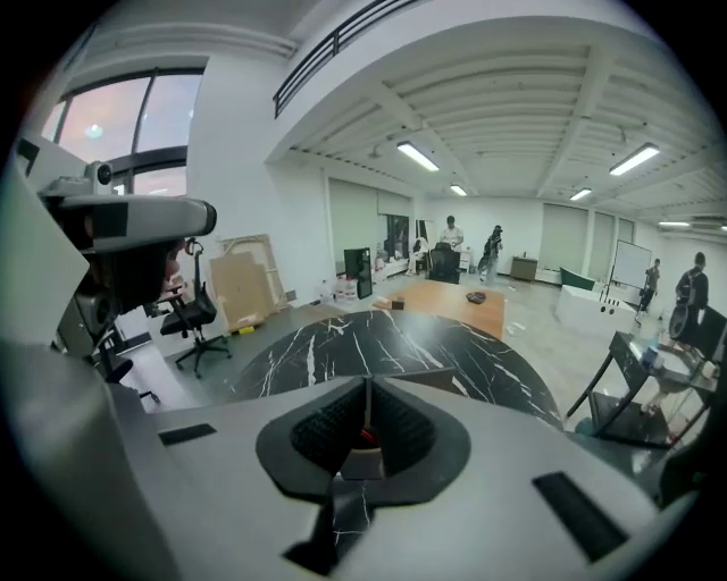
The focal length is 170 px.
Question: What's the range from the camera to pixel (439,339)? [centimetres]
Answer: 53.8 cm

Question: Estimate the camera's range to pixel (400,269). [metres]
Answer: 5.936 m

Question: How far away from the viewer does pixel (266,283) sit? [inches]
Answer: 107.0 in

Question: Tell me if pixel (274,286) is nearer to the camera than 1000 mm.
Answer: nope

